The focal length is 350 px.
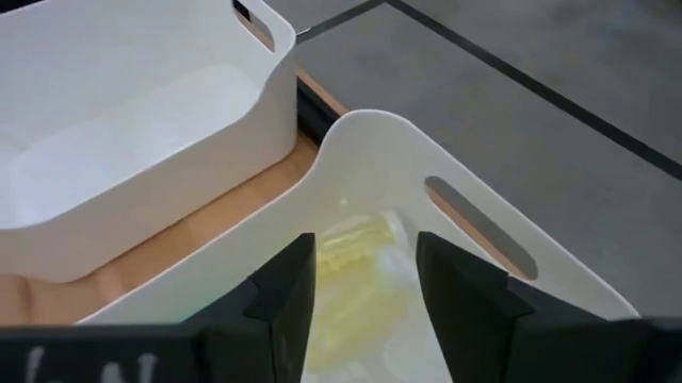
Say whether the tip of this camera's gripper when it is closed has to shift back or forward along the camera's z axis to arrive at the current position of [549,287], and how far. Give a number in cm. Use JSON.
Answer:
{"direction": "forward", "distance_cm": 2.2}

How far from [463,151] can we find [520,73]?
0.467 metres

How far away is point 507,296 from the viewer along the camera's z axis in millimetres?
65

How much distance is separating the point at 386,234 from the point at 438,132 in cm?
101.1

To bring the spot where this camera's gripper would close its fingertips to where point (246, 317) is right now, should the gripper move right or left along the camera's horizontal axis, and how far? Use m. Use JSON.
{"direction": "left", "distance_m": 0.027}

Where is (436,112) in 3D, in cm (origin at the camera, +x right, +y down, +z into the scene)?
(32.7, -27.6, 118.5)

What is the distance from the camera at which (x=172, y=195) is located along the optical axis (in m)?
0.197

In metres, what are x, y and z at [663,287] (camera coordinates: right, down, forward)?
(0.790, 0.235, 0.838)

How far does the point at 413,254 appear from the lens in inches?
7.62

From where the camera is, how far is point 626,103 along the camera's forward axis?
117.4cm

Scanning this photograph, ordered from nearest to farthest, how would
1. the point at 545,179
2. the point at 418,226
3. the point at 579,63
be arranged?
the point at 418,226, the point at 545,179, the point at 579,63

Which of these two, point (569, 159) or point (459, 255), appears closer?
point (459, 255)

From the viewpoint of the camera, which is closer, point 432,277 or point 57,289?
point 432,277

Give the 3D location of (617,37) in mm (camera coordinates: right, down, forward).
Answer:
(1110, -622, 1371)

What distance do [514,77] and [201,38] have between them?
1.287 m

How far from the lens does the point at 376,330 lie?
0.599 ft

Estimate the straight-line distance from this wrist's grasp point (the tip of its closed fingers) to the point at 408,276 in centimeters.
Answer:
9.4

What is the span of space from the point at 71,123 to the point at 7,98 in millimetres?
39

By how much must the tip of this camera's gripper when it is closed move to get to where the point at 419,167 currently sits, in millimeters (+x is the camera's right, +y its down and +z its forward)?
(27, -30, 56)

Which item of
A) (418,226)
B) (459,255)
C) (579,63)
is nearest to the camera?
(459,255)

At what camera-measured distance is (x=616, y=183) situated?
1.008 m

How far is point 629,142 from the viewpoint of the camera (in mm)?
1078

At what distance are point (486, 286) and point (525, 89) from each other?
1.382 metres

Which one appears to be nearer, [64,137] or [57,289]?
[57,289]

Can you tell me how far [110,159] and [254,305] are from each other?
0.813ft

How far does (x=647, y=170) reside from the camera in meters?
1.027

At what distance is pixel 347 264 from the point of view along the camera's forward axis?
19.0 cm
